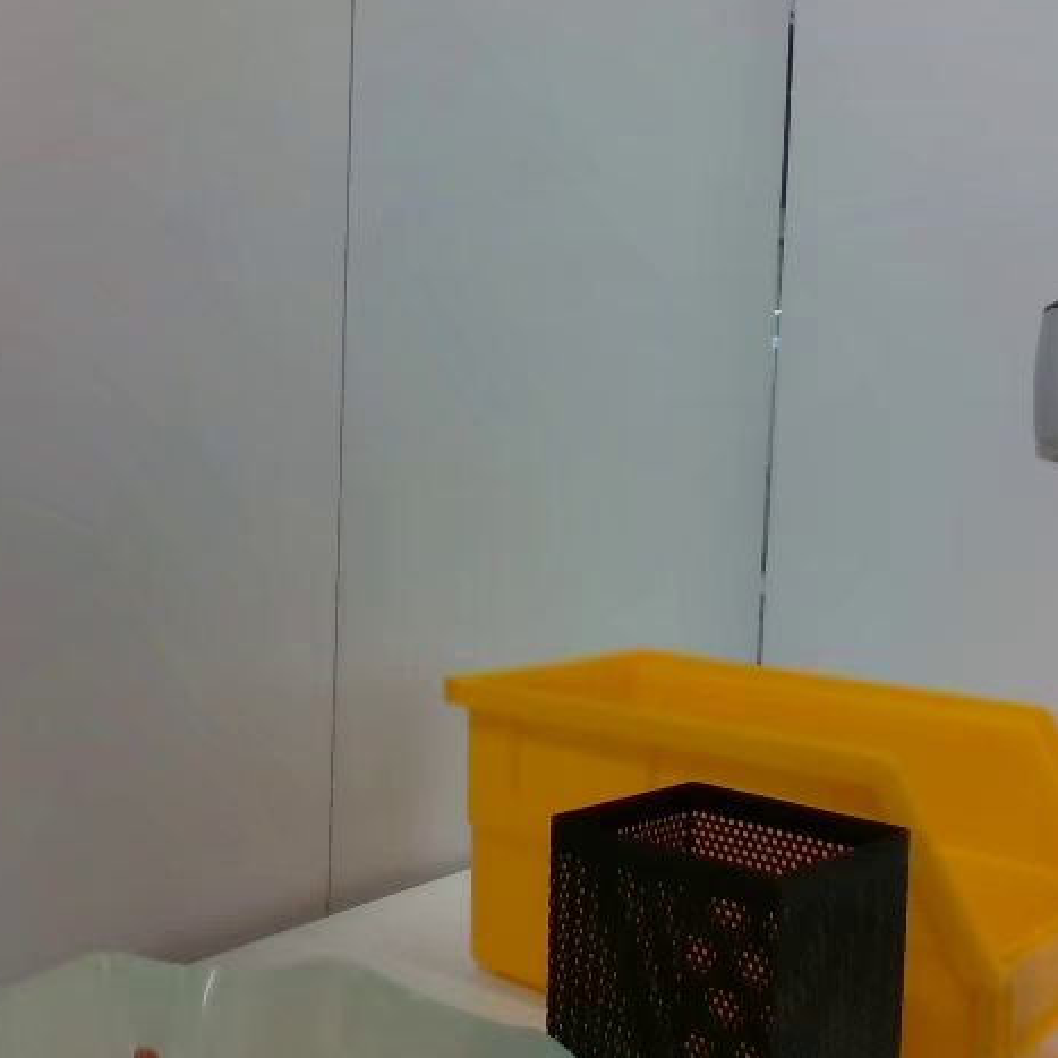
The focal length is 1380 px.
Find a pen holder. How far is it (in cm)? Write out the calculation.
Location: (723, 920)
Edges: (549, 931), (905, 931)
Span in the image = 905 - 549 = 356 px
Physical span ≈ 9.7 cm
Depth = focal length * physical span / span in the image = 1380 * 9.7 / 356 = 37.6 cm
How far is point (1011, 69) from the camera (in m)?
0.827
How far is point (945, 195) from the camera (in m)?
0.854
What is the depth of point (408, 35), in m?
0.654
